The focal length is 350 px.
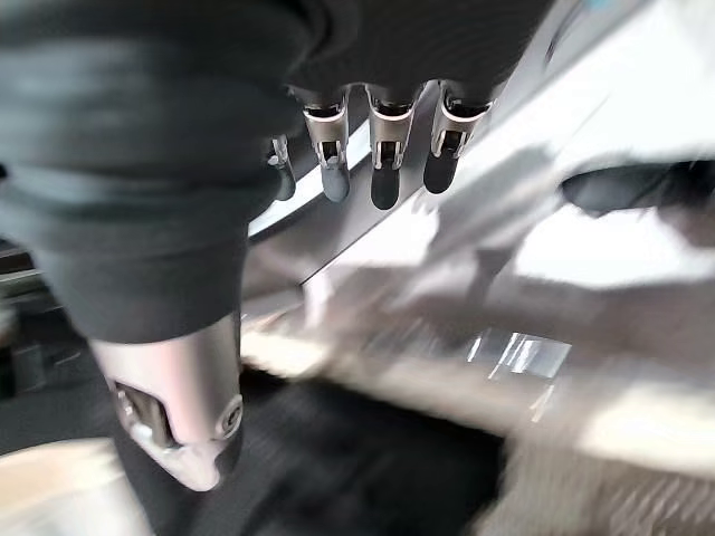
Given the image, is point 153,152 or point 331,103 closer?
point 153,152

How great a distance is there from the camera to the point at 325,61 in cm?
7.0

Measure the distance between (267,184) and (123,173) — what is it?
0.073 feet

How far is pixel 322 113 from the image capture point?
5.52 inches

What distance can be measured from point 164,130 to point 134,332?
1.48 inches

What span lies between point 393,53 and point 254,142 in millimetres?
36

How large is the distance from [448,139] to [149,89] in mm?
131

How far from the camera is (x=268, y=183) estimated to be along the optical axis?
0.207ft

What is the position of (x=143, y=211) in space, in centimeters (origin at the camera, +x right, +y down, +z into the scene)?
(-2.9, -1.1, 5.2)

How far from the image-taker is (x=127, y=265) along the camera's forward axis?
0.056m

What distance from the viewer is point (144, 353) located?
0.068 meters

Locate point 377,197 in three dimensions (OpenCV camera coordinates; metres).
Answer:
(0.020, -0.048, 0.193)

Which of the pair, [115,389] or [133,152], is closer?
[133,152]

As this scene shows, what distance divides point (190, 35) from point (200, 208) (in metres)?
0.023

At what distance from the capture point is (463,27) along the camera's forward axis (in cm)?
6.5

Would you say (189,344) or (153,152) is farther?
(189,344)

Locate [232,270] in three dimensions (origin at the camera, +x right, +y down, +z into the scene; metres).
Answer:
(-0.021, -0.003, 0.068)

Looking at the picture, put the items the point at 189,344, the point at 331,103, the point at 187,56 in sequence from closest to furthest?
the point at 187,56 < the point at 189,344 < the point at 331,103

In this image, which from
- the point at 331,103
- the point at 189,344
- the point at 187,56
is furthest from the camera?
the point at 331,103

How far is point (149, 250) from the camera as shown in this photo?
5.5 centimetres

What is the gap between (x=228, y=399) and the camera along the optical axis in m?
0.083

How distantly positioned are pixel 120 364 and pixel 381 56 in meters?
0.080

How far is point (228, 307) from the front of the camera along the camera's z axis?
0.234 ft
